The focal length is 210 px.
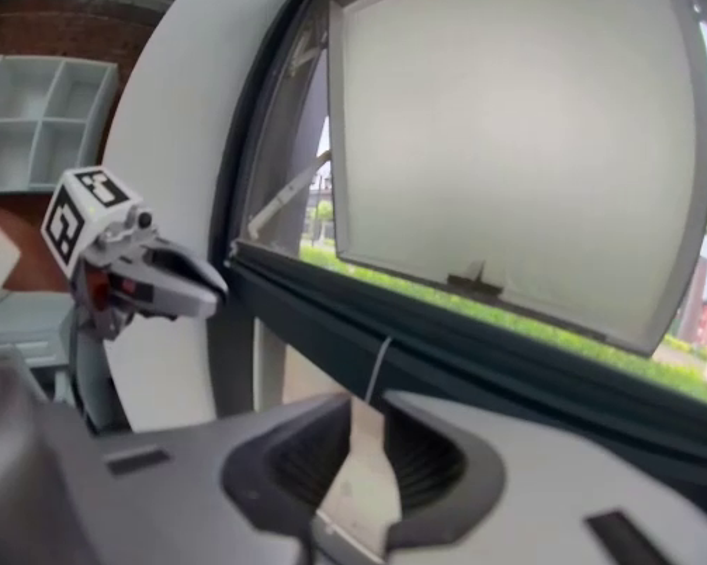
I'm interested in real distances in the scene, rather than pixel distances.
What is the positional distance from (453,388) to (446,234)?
37.2cm

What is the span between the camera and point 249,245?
36.3 centimetres

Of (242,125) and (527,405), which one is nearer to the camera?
(527,405)

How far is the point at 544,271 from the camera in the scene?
0.315m

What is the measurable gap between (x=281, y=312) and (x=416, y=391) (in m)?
0.207

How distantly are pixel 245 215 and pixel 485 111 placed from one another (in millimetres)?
513

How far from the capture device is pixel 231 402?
53.9 centimetres

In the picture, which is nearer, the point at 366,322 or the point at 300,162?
the point at 366,322

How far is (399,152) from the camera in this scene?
1.449 ft

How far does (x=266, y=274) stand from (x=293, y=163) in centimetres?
34.6

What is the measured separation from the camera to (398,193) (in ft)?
1.581

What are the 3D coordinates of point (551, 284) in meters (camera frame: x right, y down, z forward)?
(0.374, 0.001, 0.310)

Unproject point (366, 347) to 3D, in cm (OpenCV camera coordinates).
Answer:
(1.1, 5.9, 18.7)

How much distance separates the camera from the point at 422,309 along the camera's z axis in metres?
0.162

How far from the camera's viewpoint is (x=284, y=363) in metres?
0.659

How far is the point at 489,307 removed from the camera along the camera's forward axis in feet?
1.246

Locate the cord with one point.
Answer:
(374, 377)

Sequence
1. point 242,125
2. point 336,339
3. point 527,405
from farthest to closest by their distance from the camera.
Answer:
point 242,125
point 336,339
point 527,405
